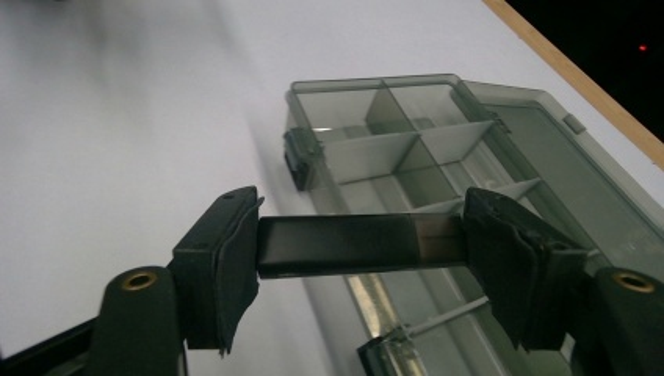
- depth of the spot at pixel (312, 249): 8.4cm.
- the short dark bar at (356, 242) camera distance: 8.5cm.
- depth to the open smoky-grey compartment box at (407, 149): 21.2cm.
- nearest pick (the spot at pixel (537, 157), the spot at pixel (28, 312)): The spot at pixel (28, 312).
- the spot at pixel (182, 113) camera range: 22.2cm.
- distance between the spot at pixel (537, 157) and the short dark bar at (356, 242): 26.1cm.
